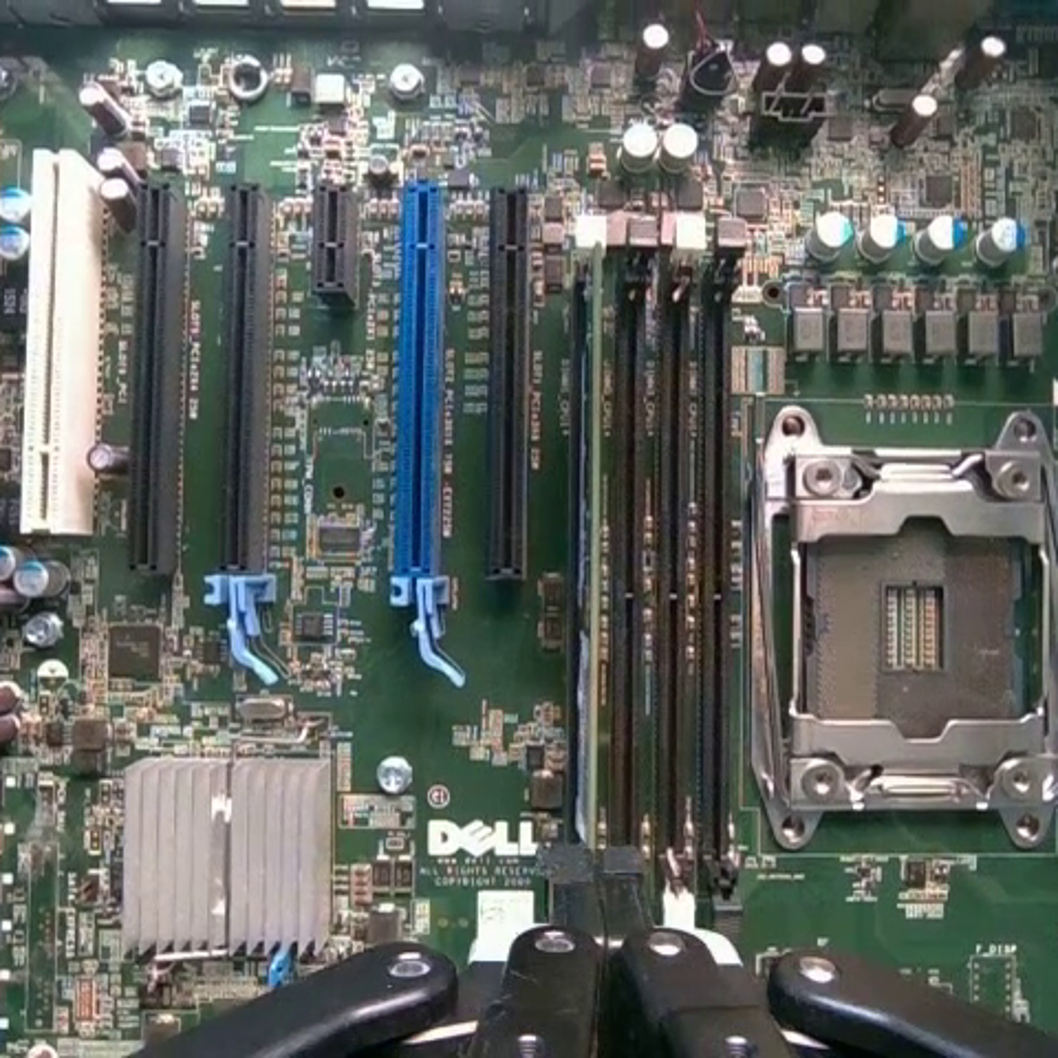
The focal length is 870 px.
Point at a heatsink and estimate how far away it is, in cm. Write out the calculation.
Location: (228, 843)
Endpoints: (124, 855), (331, 855)
Size in the image = 331 − 124 = 207 px
Physical size ≈ 4.5 cm
Distance from the camera = focal length × physical size ÷ size in the image = 870 × 4.5 ÷ 207 = 18.9 cm
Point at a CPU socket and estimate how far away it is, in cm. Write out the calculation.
Location: (902, 585)
Endpoints: (913, 450), (913, 810)
Size in the image = 810 − 450 = 360 px
Physical size ≈ 8.4 cm
Distance from the camera = focal length × physical size ÷ size in the image = 870 × 8.4 ÷ 360 = 20.3 cm
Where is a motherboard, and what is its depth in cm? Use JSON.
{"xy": [501, 457], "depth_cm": 20.1}
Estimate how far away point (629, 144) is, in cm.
20.1
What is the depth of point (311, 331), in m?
0.207
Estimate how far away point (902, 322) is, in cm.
20.3
